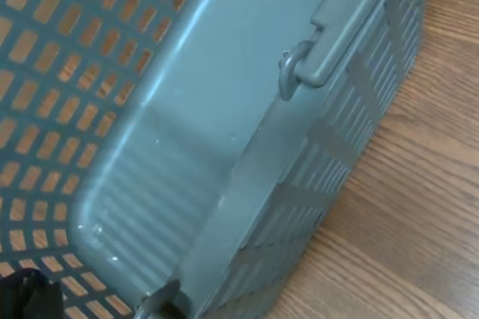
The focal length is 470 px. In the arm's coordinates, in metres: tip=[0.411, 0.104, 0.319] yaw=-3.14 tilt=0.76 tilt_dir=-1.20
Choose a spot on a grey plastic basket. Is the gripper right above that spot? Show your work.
Grey plastic basket: pixel (119, 51)
Spot straight below the gripper: (398, 260)
Error right in the image ≈ -0.241 m
Error up in the image ≈ 0.185 m
Image right, in the arm's axes = (cos(yaw), sin(yaw)) = (cos(-3.14), sin(-3.14)) = (-1.000, -0.002)
Image up, in the arm's axes = (-sin(yaw), cos(yaw)) = (0.002, -1.000)
Move = error right * image right + error up * image up = -0.241 * (-1.000, -0.002) + 0.185 * (0.002, -1.000) = (0.241, -0.185) m
Target = tip + move = (0.411, 0.104) + (0.241, -0.185) = (0.652, -0.081) m
Distance to move = sqrt(0.241^2 + (-0.185)^2) = 0.304 m
Lined up (within 0.02 m)? 0.304 >= 0.02, so no
